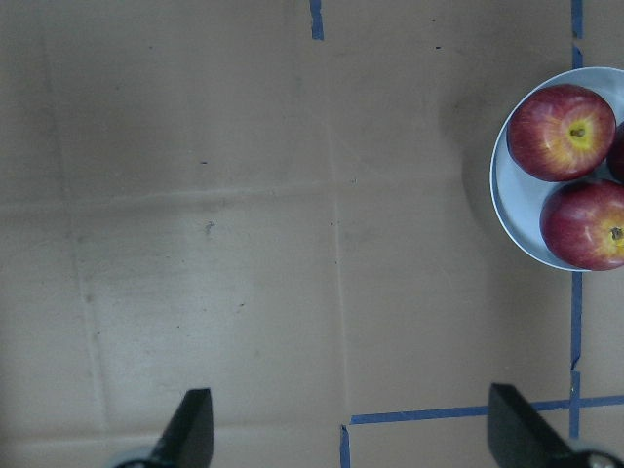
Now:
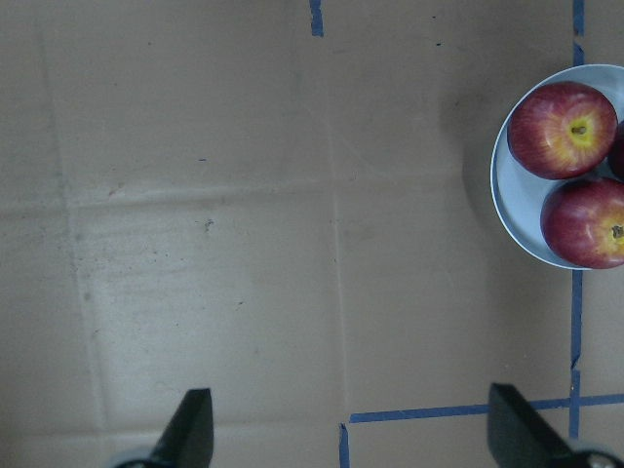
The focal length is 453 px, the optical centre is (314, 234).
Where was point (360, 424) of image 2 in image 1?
[360, 426]
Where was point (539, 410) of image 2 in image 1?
[540, 412]
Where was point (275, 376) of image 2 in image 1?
[276, 378]
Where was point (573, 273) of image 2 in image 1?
[573, 275]
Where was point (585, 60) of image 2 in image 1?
[584, 63]
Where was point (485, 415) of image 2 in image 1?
[485, 416]
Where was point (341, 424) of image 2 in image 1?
[342, 426]
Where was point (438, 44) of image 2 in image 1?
[437, 47]
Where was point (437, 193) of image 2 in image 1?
[437, 195]
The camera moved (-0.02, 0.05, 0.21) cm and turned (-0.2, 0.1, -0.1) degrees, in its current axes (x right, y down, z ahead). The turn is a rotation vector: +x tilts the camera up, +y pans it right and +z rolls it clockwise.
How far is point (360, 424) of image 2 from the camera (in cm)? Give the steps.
Same point in image 1: (360, 426)
Lens distortion: small
Corrected for the turn = (360, 426) rotated by (0.2, -0.1, 0.1) degrees = (359, 424)
Parallax in x = 359 - 360 = -1 px, too small to triangulate
Depth ≈ 46.0 cm
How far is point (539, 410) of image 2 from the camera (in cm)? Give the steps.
Same point in image 1: (540, 412)
Lens distortion: small
Corrected for the turn = (540, 412) rotated by (0.2, -0.1, 0.1) degrees = (538, 410)
Parallax in x = 538 - 539 = -1 px, too small to triangulate
Depth ≈ 46.0 cm
